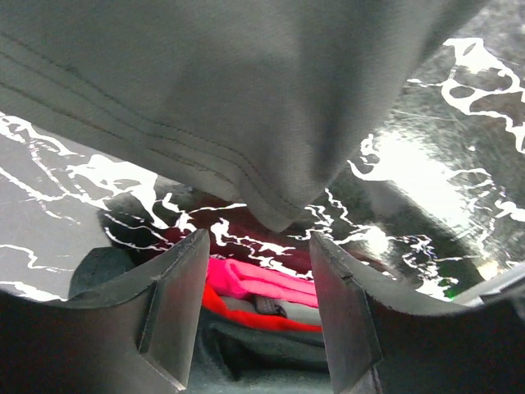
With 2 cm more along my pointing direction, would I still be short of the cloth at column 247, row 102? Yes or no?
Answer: yes
